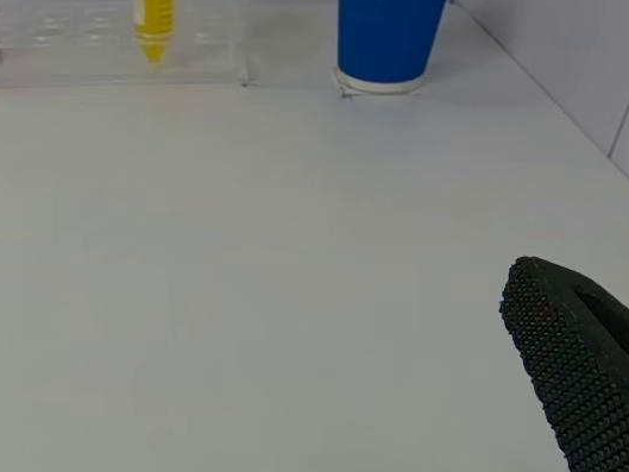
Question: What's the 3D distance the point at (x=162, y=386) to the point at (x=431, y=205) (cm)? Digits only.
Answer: 19.4

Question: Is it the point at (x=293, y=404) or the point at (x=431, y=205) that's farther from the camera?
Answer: point at (x=431, y=205)

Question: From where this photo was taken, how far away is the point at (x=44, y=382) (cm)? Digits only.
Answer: 28.8

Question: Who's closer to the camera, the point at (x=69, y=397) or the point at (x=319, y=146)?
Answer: point at (x=69, y=397)

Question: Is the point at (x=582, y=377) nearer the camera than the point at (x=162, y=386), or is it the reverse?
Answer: point at (x=582, y=377)

